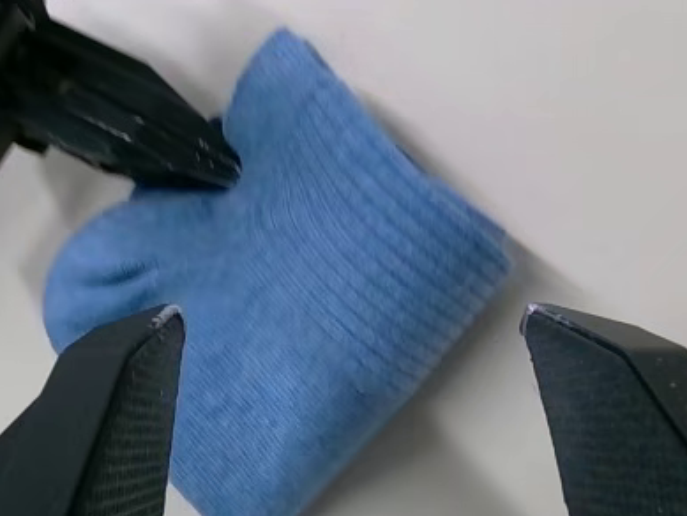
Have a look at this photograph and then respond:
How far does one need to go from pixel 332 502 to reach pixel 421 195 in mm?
66

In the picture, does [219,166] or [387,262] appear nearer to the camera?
[387,262]

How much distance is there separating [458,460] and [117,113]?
0.125 meters

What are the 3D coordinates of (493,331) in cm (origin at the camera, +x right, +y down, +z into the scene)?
(3.1, 1.5, 14.6)

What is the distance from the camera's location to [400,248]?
5.57 inches

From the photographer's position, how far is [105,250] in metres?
0.176

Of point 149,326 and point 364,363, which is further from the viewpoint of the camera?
point 364,363

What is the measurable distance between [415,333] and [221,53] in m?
0.143

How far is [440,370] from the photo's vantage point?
147mm

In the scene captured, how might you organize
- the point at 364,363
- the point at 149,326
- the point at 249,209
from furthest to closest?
the point at 249,209 → the point at 364,363 → the point at 149,326

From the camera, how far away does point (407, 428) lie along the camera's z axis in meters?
0.144

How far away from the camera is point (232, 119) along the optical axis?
0.185m

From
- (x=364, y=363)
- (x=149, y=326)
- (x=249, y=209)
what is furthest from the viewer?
(x=249, y=209)

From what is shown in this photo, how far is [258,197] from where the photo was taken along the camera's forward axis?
171mm

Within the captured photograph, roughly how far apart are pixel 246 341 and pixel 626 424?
9.2 centimetres

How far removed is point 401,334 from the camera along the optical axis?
139mm

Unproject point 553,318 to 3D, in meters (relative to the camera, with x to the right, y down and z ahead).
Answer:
(0.029, 0.008, 0.098)

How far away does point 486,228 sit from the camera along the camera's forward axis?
0.140 metres

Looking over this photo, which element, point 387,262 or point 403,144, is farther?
point 403,144

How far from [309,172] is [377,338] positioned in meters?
0.044

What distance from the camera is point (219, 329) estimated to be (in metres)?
0.157

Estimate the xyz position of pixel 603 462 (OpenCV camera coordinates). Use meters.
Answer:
(0.030, 0.024, 0.081)
